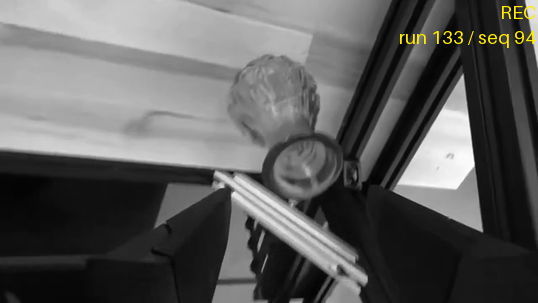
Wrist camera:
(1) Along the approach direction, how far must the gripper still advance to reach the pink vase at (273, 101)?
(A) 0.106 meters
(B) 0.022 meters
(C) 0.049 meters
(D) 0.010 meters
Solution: C
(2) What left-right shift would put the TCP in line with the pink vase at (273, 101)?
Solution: Left 0.011 meters.
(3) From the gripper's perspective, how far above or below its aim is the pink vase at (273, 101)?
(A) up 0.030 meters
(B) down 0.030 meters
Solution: A
